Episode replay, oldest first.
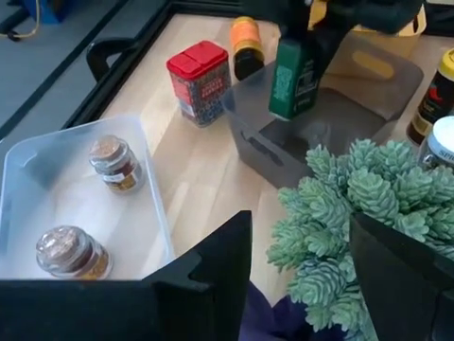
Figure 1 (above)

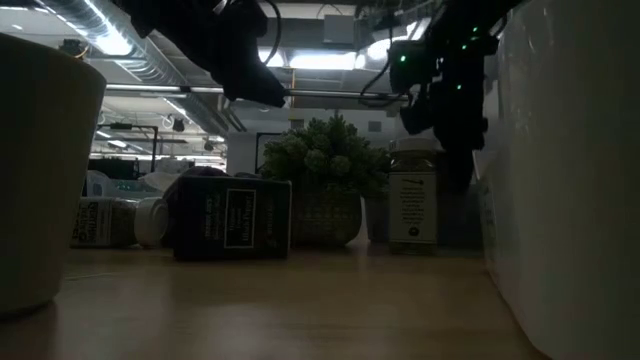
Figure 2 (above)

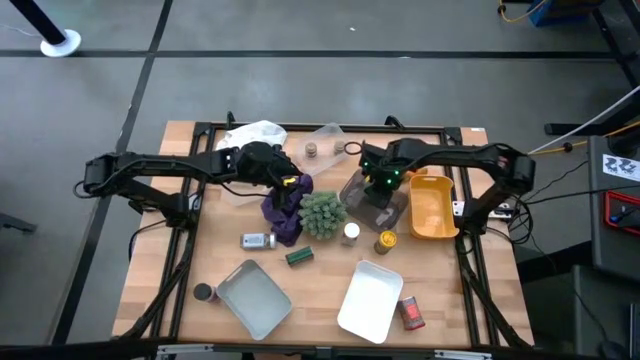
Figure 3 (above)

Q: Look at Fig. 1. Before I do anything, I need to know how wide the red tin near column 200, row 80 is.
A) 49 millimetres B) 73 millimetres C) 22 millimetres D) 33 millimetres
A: B
